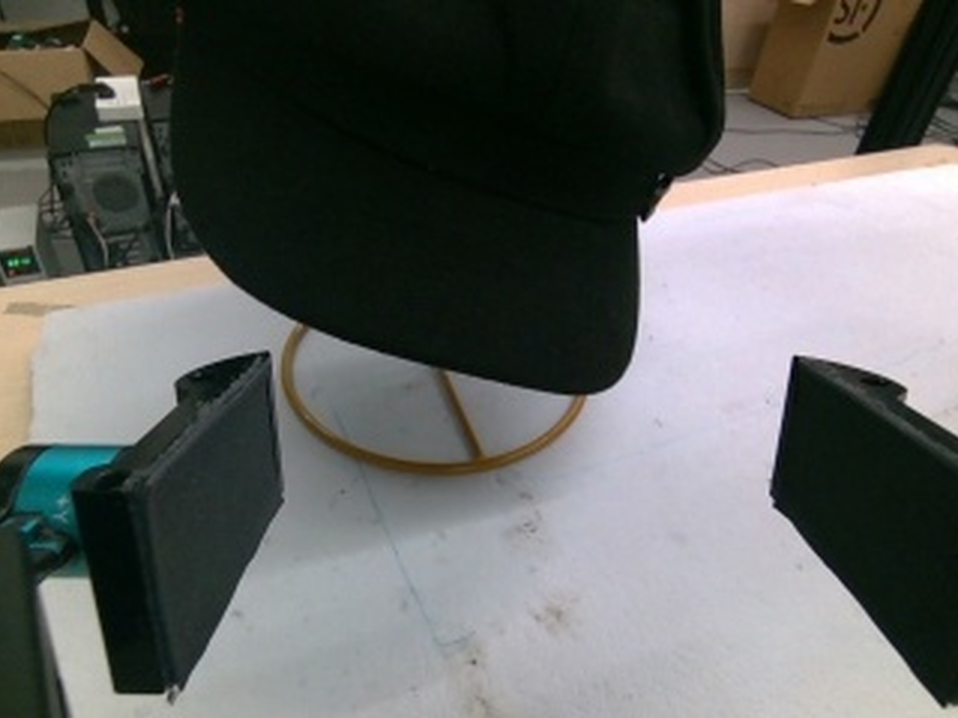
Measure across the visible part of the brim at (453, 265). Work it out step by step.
Actual size ≈ 14.3 cm
Endpoints: (175, 157), (632, 336)
Apparent size = √((632 − 175)² + (336 − 157)²) = 491 px
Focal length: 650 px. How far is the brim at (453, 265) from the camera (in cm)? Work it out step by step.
Depth = focal length × actual size ÷ apparent size = 650 × 14.3 ÷ 491 = 18.9 cm
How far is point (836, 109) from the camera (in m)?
2.832
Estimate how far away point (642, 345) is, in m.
0.371
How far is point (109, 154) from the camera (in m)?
1.279
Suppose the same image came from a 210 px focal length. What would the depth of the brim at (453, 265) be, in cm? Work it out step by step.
Depth = focal length × actual size ÷ apparent size = 210 × 14.3 ÷ 491 = 6.1 cm
